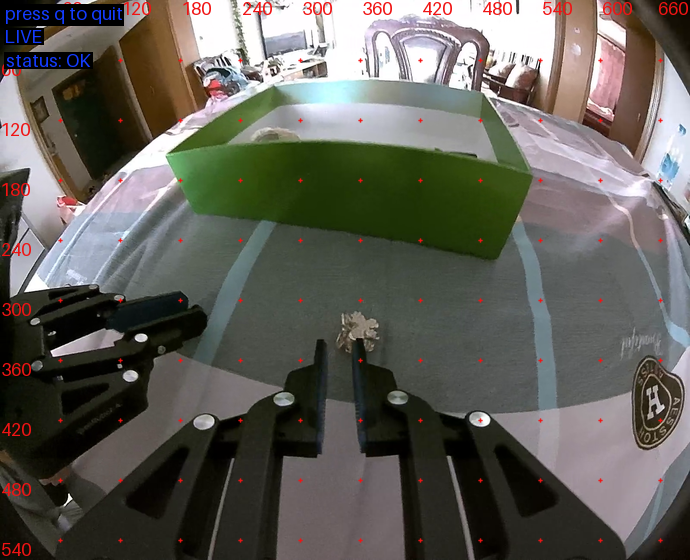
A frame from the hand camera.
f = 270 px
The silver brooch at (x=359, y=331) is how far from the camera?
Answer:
13.7 cm
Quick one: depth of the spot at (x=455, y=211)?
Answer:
14.5 cm
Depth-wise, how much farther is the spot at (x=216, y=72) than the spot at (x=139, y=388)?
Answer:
193.6 cm
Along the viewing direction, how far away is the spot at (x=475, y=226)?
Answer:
14.8 cm
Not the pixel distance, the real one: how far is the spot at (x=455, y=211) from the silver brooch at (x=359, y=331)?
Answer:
9.0 cm
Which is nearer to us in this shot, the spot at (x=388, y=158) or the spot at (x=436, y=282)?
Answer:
The spot at (x=388, y=158)
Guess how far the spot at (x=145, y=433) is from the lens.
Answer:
11.1 cm
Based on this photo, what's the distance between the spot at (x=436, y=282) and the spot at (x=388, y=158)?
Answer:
8.1 cm
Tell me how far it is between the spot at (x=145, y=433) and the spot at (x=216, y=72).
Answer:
332.3 cm
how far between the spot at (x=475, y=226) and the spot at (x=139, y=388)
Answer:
19.5 cm
